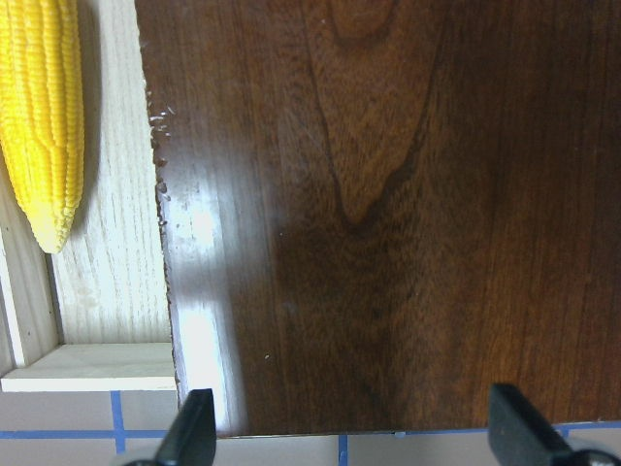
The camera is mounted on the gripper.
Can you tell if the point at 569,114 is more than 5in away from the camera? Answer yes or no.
Yes
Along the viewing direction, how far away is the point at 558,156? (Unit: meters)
0.220m
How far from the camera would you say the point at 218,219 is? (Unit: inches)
8.8in
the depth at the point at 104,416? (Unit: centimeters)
48.7cm
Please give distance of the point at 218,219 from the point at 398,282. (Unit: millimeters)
97mm
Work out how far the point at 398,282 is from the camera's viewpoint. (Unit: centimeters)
23.4cm
